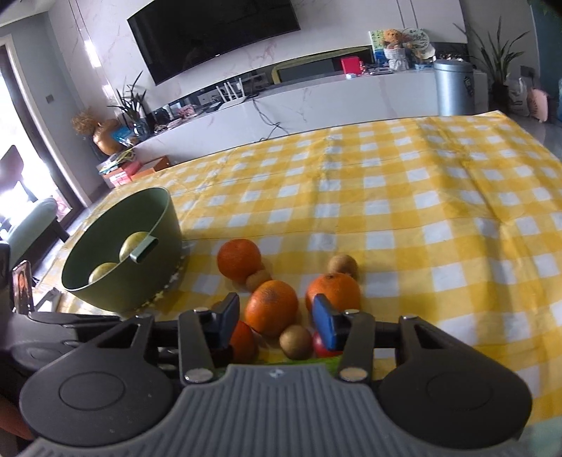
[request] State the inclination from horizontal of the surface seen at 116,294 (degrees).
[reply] 76
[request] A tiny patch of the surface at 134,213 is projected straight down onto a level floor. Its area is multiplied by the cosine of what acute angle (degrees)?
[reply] 75
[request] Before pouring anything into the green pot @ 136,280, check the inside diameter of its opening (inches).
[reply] 7.4
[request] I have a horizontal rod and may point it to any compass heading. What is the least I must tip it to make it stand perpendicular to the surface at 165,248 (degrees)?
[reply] 16
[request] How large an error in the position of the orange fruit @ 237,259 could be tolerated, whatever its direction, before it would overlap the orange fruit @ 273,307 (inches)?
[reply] 1.8
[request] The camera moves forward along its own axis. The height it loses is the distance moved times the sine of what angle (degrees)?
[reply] 37
